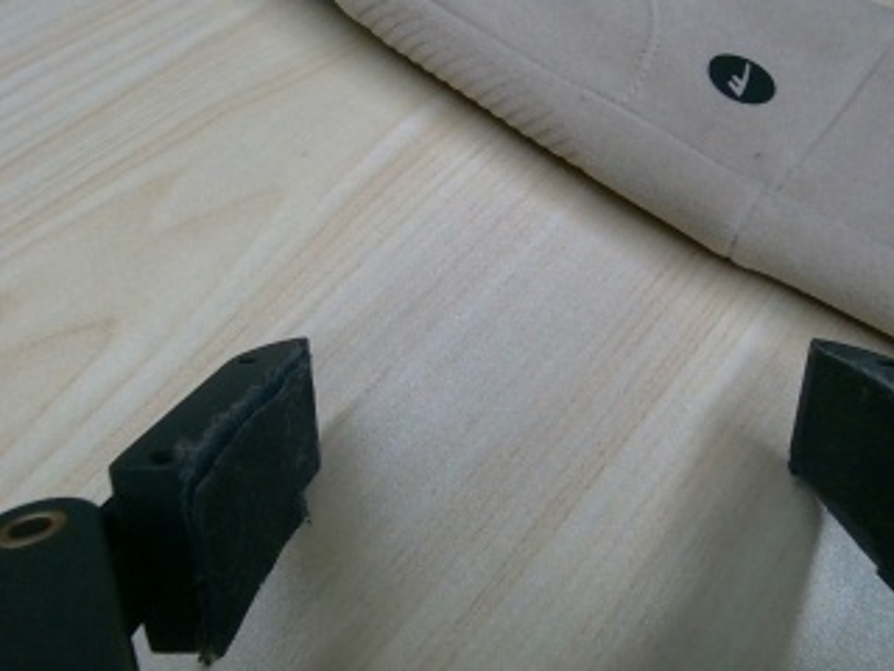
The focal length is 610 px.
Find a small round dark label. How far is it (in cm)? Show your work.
Position in the image: (744, 79)
Endpoints: (710, 64), (772, 95)
Span in the image = sqrt((772 - 710)^2 + (95 - 64)^2) = 69 px
Actual span ≈ 1.5 cm
Distance = focal length * actual span / span in the image = 610 * 1.5 / 69 = 13.3 cm
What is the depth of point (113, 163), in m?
0.135
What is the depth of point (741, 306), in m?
0.120
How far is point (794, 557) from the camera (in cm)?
9.8
